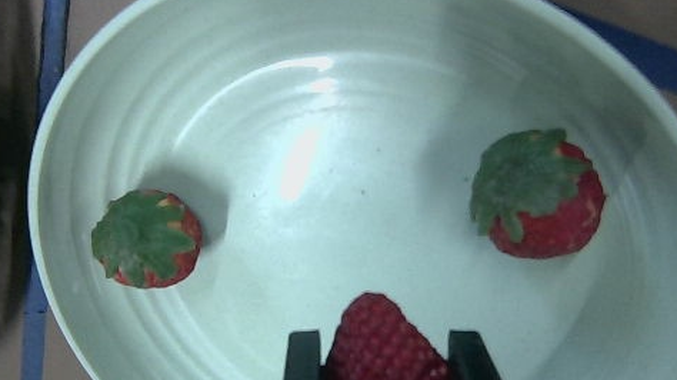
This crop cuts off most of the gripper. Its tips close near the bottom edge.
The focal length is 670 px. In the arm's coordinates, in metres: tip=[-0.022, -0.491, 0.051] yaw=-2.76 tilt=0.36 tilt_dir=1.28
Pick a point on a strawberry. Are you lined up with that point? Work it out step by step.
Strawberry: at (386, 376)
Spot straight below the gripper: (385, 369)
Offset right in the picture: about 0.003 m
Offset up in the picture: about 0.014 m
Picture right, in the arm's axes = (cos(yaw), sin(yaw)) = (cos(-2.76), sin(-2.76)) = (-0.928, -0.372)
Picture up, in the arm's axes = (-sin(yaw), cos(yaw)) = (0.372, -0.928)
Move = offset right * picture right + offset up * picture up = 0.003 * (-0.928, -0.372) + 0.014 * (0.372, -0.928) = (0.002, -0.014) m
New position = tip + move = (-0.022, -0.491) + (0.002, -0.014) = (-0.020, -0.505) m
Distance to move = sqrt(0.002^2 + (-0.014)^2) = 0.014 m
Lined up (within 0.02 m)? 0.014 < 0.02, so yes
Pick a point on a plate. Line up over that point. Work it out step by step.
Plate: at (319, 93)
Spot straight below the gripper: (385, 369)
Offset right in the picture: about -0.027 m
Offset up in the picture: about 0.054 m
Picture right, in the arm's axes = (cos(yaw), sin(yaw)) = (cos(-2.76), sin(-2.76)) = (-0.928, -0.372)
Picture up, in the arm's axes = (-sin(yaw), cos(yaw)) = (0.372, -0.928)
Move = offset right * picture right + offset up * picture up = -0.027 * (-0.928, -0.372) + 0.054 * (0.372, -0.928) = (0.045, -0.040) m
New position = tip + move = (-0.022, -0.491) + (0.045, -0.040) = (0.023, -0.531) m
Distance to move = sqrt(0.045^2 + (-0.040)^2) = 0.060 m
Already lined up (within 0.02 m)? 0.060 >= 0.02, so no
